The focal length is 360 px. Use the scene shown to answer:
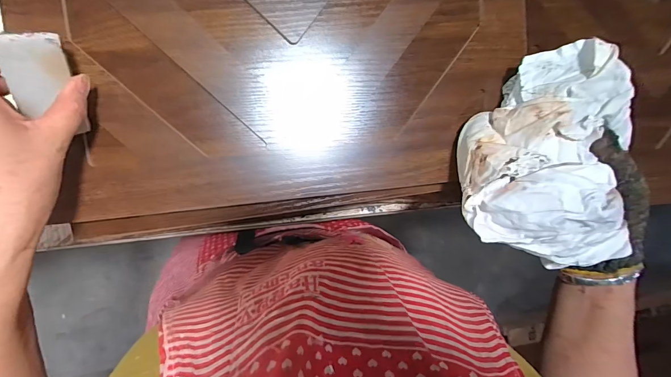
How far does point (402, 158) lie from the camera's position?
32.8 centimetres

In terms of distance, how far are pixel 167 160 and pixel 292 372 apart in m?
0.21

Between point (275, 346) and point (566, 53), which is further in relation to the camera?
point (566, 53)

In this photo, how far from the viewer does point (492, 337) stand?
232mm

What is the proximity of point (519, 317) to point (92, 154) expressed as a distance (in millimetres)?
1327

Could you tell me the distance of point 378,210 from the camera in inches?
17.51

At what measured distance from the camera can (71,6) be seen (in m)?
0.28

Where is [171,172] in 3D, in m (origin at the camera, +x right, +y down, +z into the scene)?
(-0.139, -0.013, 0.301)

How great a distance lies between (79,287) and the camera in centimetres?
124.5

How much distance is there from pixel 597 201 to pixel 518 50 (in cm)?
15.9

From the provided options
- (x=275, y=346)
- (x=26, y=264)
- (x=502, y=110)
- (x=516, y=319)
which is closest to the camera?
(x=275, y=346)

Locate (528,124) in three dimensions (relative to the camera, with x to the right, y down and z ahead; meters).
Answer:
(0.154, -0.051, 0.286)

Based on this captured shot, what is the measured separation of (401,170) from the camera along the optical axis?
0.33 m

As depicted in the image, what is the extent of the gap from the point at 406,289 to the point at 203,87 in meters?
0.23

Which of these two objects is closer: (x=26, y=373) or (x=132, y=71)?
(x=26, y=373)

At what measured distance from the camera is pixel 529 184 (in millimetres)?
276

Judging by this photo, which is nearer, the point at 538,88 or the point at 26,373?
the point at 26,373

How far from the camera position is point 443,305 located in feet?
0.79

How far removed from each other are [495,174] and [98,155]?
1.017ft

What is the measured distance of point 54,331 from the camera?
48.21 inches

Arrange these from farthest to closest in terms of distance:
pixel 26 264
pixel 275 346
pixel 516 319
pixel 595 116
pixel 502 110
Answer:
pixel 516 319 > pixel 502 110 > pixel 595 116 > pixel 26 264 > pixel 275 346

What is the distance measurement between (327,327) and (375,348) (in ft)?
0.10

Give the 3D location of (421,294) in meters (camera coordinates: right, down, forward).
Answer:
(0.059, 0.073, 0.244)
